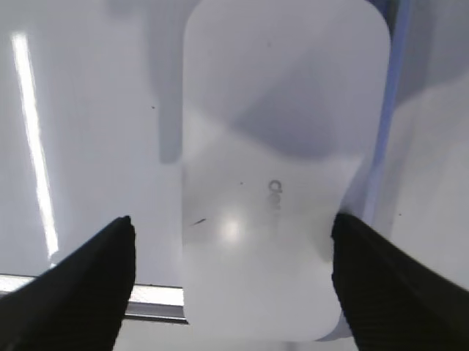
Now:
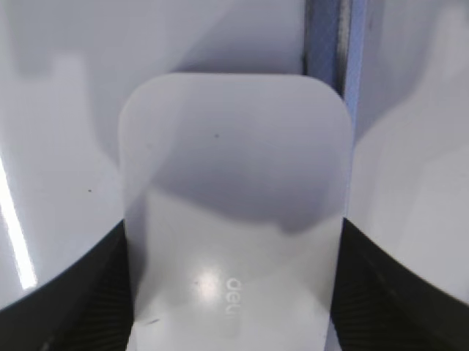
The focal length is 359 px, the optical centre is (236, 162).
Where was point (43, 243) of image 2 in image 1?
[107, 155]
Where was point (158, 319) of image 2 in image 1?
[204, 219]
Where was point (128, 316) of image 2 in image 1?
on the gripper
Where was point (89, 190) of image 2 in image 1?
[155, 109]
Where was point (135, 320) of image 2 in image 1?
[186, 216]
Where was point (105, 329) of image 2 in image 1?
on the gripper
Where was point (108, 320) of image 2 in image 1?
on the gripper
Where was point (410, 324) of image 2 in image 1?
on the gripper
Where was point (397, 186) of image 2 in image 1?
[445, 144]
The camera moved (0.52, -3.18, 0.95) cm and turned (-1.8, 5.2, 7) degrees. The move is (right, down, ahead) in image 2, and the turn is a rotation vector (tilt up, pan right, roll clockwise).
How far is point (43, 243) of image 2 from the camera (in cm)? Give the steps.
Match in image 1: (107, 155)
Lens distortion: small
Corrected for the turn = (107, 155) rotated by (1.8, -5.2, -7) degrees = (68, 162)
Disparity in y = 162 − 243 = -81 px
Pixels from centre = 162 − 162 = 0 px
Depth = (focal length × move down − pixels from centre × move ahead) ÷ disparity = (359 × (-3.18) − 0 × 0.95) ÷ (-81) = (-1141.62 − 0) ÷ (-81) = -1141.62 ÷ (-81) = 14.1 cm
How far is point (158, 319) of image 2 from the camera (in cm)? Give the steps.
Match in image 1: (204, 219)
Lens distortion: small
Corrected for the turn = (204, 219) rotated by (1.8, -5.2, -7) degrees = (178, 214)
Disparity in y = 214 − 319 = -105 px
Pixels from centre = 214 − 162 = 52 px
Depth = (focal length × move down − pixels from centre × move ahead) ÷ disparity = (359 × (-3.18) − 52 × 0.95) ÷ (-105) = (-1141.62 − 49.4) ÷ (-105) = -1191.02 ÷ (-105) = 11.3 cm
